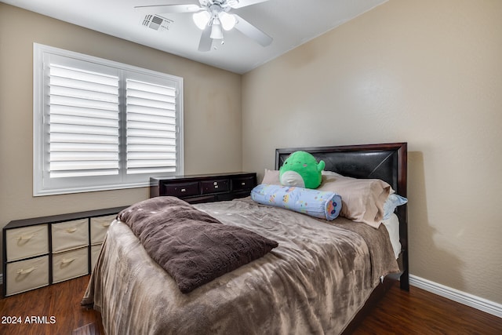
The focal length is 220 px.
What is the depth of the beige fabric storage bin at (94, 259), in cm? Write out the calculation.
Endpoints: (98, 244), (91, 272)
Real size ≈ 30.7 cm
Size in the image = sqrt((98 - 91)^2 + (272 - 244)^2) = 29 px
Distance = focal length * real size / size in the image = 220 * 30.7 / 29 = 232.9 cm
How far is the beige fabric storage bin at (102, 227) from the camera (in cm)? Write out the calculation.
Endpoints: (100, 216), (100, 243)
Real size ≈ 29.3 cm
Size in the image = 243 - 216 = 27 px
Distance = focal length * real size / size in the image = 220 * 29.3 / 27 = 238.7 cm
